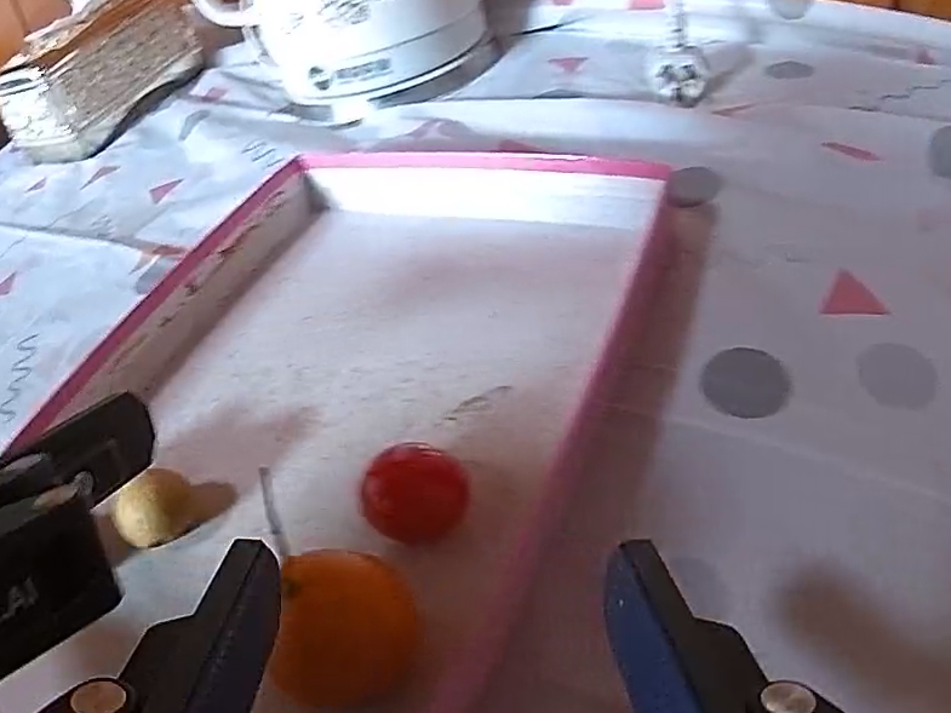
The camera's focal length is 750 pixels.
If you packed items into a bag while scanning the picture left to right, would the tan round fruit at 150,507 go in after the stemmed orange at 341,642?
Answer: no
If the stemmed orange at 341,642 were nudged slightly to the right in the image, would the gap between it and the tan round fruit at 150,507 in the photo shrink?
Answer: no
